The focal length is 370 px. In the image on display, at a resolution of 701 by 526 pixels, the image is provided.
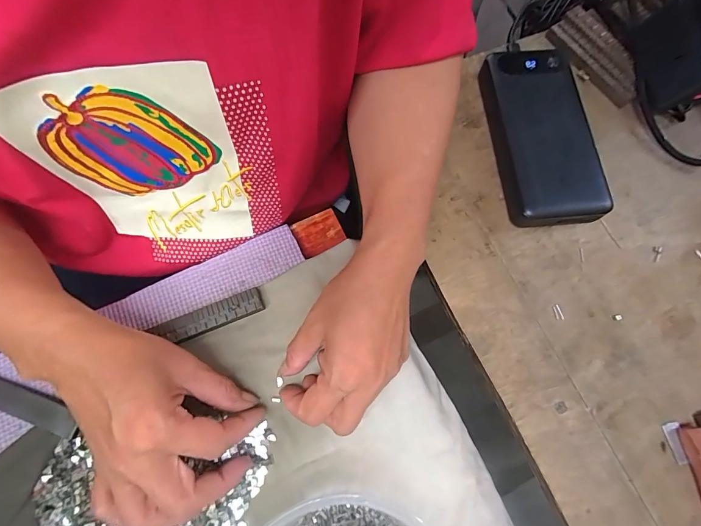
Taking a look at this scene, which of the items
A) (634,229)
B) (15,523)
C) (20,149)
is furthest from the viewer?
(634,229)

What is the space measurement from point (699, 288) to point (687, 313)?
0.082 ft

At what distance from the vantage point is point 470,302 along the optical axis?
0.274 m

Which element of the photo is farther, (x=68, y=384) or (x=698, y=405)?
(x=698, y=405)

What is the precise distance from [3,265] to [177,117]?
0.480 ft

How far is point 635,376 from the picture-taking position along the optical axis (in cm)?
25.9

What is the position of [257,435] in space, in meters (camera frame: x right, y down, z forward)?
(-0.068, 0.126, 0.271)

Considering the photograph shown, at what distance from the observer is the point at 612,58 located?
0.332m

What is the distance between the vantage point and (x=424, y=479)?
0.264m

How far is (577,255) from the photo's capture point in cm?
28.6

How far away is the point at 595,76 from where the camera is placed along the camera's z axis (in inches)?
12.93

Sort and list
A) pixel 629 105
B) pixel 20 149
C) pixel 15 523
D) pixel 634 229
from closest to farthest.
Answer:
pixel 20 149 → pixel 15 523 → pixel 634 229 → pixel 629 105

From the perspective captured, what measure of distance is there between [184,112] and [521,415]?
0.289 metres

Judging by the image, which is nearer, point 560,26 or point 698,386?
point 698,386

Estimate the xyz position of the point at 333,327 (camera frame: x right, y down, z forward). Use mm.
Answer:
(-10, 41, 233)

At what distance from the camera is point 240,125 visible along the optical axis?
225 mm

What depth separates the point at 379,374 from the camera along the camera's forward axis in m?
0.237

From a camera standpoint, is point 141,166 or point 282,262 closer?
point 141,166

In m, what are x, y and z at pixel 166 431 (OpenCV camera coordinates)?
(-0.101, 0.093, 0.207)

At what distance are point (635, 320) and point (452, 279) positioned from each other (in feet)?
0.458

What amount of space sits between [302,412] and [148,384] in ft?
0.300

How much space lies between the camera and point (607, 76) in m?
0.325

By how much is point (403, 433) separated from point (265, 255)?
0.179 meters
